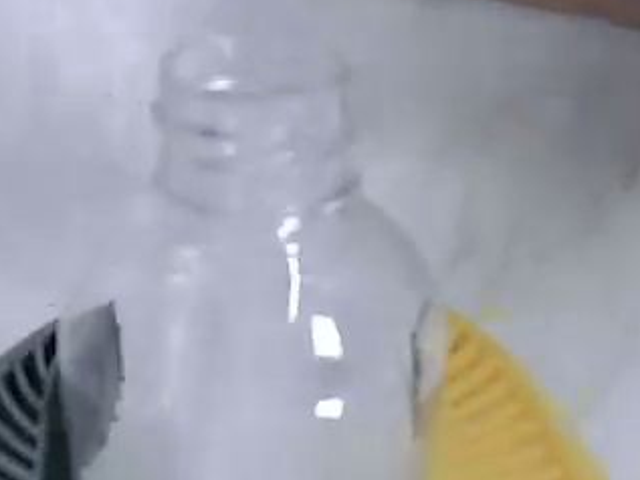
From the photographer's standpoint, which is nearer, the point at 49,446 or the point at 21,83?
the point at 49,446

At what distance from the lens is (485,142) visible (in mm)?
181

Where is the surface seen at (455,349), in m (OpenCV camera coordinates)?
(0.017, 0.014, 0.120)

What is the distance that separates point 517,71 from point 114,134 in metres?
0.078

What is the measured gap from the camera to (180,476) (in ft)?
0.329

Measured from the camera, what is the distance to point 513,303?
186 millimetres

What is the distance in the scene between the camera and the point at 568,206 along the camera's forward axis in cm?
18.6

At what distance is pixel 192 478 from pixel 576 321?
4.33 inches

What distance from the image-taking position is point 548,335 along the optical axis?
0.189 m

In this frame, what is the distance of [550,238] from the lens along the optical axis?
186 mm

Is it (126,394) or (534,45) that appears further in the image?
(534,45)

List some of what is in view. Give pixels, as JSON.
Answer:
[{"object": "clear bottle", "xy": [263, 398]}]

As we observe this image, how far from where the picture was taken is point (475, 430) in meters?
0.107

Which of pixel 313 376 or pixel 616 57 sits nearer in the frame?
pixel 313 376

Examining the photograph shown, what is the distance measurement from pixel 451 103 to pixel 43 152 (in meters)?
0.078

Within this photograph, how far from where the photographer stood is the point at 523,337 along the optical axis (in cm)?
18.8

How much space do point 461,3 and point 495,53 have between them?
12 mm

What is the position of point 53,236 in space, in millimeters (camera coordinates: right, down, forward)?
(-50, 0, 168)
